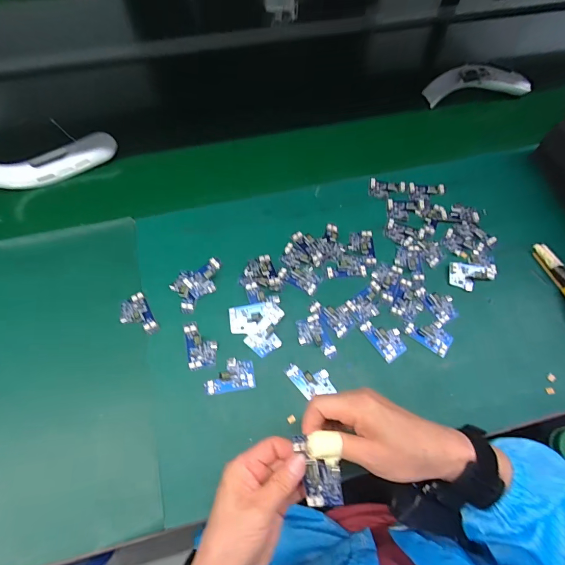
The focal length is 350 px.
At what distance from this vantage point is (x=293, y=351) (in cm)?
42.4

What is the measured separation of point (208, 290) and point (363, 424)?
259 millimetres

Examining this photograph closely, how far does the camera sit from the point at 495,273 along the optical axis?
475mm

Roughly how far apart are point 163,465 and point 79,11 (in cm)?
200.7

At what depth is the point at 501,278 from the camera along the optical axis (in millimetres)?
476

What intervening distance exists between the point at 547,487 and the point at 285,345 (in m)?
0.27

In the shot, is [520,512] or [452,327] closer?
[520,512]

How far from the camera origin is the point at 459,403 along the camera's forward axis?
40.1 centimetres

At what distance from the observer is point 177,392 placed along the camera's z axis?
1.297ft

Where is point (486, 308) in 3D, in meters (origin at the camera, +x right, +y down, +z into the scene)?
(0.268, 0.035, 0.459)

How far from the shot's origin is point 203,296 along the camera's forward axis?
1.491 feet

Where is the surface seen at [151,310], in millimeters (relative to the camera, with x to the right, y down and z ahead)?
(-167, 35, 444)

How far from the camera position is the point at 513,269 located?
0.49 meters

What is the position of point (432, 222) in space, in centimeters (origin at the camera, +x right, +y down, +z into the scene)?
(22.2, -8.9, 51.6)

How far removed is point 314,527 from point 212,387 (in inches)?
8.59

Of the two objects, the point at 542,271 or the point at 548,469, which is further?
the point at 542,271

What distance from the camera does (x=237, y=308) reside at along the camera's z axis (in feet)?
1.44

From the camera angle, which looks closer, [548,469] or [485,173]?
[548,469]

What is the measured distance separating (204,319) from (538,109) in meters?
0.82

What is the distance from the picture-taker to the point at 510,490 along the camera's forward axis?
28.0 centimetres

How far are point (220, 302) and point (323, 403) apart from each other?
0.672 ft

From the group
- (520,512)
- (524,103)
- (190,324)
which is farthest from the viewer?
(524,103)

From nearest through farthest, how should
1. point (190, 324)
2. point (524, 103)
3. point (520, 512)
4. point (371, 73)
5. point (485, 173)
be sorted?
point (520, 512) < point (190, 324) < point (485, 173) < point (524, 103) < point (371, 73)
